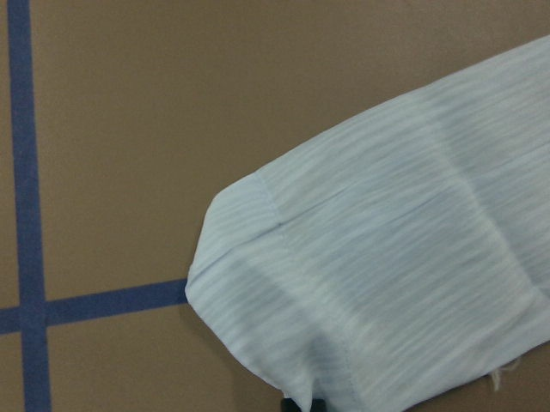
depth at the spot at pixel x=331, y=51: 7.4in.
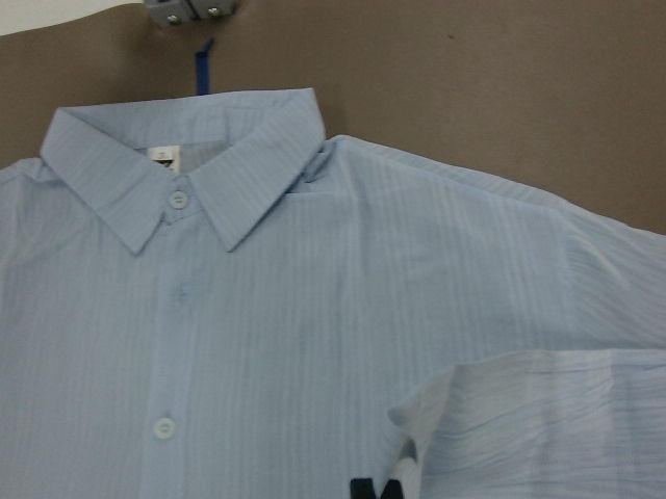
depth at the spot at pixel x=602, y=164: 11.7in.
